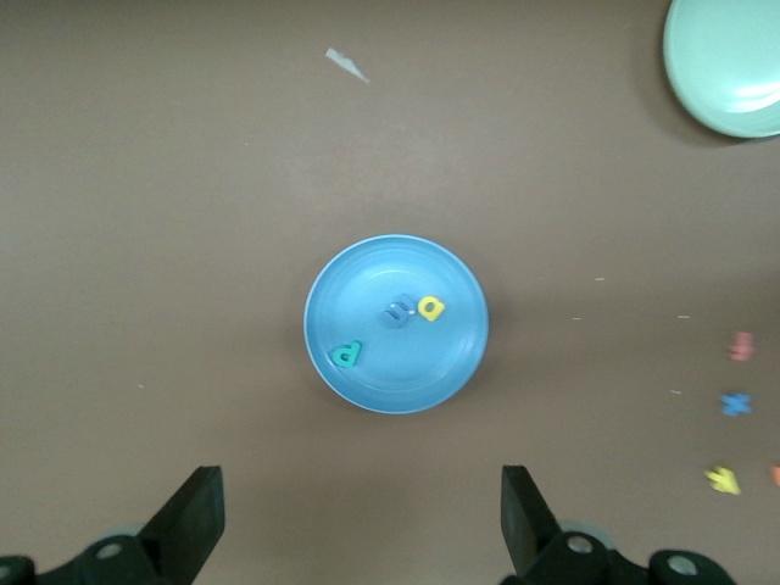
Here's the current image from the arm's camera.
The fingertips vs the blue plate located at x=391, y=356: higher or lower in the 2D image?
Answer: The fingertips are lower in the 2D image.
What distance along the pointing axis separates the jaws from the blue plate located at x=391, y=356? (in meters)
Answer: Looking down the gripper's axis, the fingertips are behind the blue plate located at x=391, y=356 by 0.367 meters.
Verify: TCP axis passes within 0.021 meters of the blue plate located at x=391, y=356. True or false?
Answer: false
